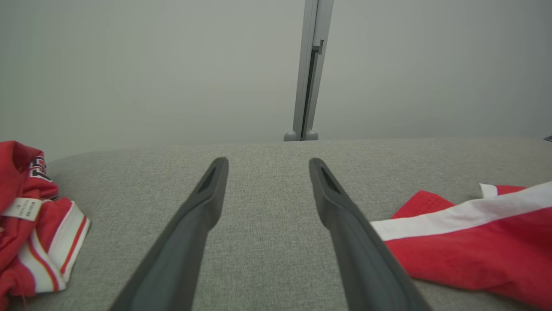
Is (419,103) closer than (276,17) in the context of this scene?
No

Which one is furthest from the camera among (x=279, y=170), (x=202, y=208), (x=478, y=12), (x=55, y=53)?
(x=478, y=12)

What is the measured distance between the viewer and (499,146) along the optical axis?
0.399 m

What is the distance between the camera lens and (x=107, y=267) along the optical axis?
0.176 m

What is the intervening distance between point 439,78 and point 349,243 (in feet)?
2.510

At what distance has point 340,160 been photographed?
0.323 metres

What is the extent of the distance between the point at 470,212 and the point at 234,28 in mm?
541

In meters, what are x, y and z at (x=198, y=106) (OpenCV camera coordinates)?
(-0.215, -0.135, 0.584)

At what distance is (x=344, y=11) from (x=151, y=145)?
25.27 inches

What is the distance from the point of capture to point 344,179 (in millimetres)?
280

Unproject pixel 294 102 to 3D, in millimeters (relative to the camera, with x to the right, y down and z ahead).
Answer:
(53, -154, 614)

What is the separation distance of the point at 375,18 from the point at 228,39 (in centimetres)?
37.0

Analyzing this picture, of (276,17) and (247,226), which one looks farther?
(276,17)

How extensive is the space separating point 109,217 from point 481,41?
3.012ft

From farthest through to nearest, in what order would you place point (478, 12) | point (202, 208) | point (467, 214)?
point (478, 12), point (467, 214), point (202, 208)

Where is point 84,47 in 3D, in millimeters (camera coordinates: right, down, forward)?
(-451, -254, 470)

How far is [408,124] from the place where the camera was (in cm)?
69.6

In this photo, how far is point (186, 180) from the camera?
275 millimetres

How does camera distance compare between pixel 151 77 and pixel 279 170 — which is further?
pixel 151 77

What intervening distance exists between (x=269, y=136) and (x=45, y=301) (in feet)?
1.846

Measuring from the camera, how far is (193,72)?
53.4 cm

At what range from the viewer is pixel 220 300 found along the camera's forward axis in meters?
0.159

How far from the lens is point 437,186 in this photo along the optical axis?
0.886ft
